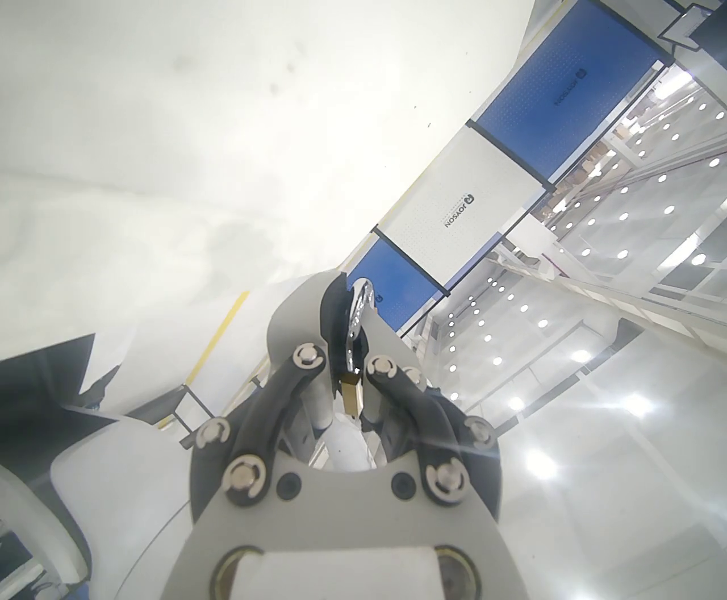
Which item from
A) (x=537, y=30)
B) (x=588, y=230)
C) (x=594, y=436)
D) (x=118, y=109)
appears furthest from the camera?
(x=588, y=230)

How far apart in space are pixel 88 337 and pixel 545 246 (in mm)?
7016

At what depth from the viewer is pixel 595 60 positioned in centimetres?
228.0

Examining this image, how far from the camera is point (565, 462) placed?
3.842 metres

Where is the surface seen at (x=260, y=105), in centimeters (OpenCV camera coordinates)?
(-6.5, -13.7, 18.5)

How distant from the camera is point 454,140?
2.873 m

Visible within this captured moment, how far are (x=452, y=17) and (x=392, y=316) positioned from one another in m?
3.343

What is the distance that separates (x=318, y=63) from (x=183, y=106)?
0.106 meters

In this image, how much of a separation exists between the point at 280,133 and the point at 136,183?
0.115 meters

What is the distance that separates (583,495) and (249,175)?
5.371 meters

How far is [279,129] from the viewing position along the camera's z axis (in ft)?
0.709

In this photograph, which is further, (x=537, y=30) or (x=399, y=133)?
(x=537, y=30)

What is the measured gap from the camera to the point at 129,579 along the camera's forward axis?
316mm

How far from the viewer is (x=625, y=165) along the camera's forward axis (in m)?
4.824

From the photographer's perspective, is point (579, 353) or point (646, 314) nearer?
point (646, 314)

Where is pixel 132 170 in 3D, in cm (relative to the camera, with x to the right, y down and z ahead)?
(-13.2, -7.8, 15.5)

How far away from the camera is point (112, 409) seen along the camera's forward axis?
1.726 meters

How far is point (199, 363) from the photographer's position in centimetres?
232.7

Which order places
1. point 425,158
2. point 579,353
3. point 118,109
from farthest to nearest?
point 579,353 → point 425,158 → point 118,109

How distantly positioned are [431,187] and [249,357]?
2987mm

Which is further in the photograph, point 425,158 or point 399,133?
point 425,158

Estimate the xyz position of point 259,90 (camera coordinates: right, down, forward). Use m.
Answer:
(-0.062, -0.141, 0.176)

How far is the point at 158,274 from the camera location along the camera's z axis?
244 millimetres
